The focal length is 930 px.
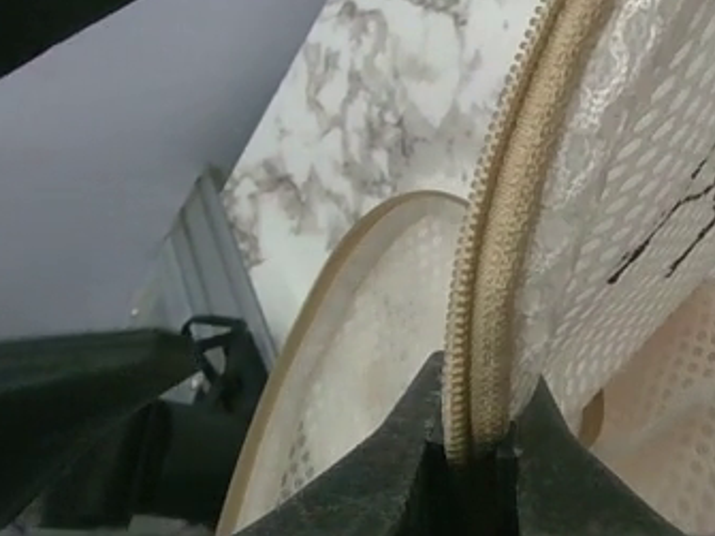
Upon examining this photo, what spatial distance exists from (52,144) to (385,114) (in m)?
0.291

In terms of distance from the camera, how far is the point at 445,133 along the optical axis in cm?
48.4

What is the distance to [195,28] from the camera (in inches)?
27.37

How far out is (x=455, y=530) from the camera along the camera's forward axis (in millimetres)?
101

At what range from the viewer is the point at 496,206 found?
0.091 meters

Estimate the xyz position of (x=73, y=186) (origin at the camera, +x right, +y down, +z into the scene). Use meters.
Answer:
(-0.208, -0.061, 0.741)

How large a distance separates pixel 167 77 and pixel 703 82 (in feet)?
2.102

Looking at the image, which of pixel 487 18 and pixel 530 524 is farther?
pixel 487 18

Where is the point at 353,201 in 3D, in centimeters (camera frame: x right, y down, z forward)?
(0.0, -3.9, 54.9)

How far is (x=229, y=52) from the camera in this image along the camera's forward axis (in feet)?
2.331

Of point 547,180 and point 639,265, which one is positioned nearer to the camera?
point 547,180

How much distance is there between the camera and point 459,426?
10.3cm

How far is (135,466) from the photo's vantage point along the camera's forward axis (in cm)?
49.5

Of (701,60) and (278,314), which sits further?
(278,314)

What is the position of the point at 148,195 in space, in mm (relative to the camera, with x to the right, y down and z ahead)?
(-158, -57, 763)

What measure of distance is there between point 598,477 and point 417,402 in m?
0.033

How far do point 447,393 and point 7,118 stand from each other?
0.657m

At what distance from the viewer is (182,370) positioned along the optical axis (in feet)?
0.606

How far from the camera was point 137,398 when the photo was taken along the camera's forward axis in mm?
190

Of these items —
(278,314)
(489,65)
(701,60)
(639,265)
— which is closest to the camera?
(701,60)

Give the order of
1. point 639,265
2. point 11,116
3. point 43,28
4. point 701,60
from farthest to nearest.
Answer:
point 11,116, point 43,28, point 639,265, point 701,60

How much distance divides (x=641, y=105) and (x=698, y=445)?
0.408ft

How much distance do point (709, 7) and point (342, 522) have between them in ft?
0.215
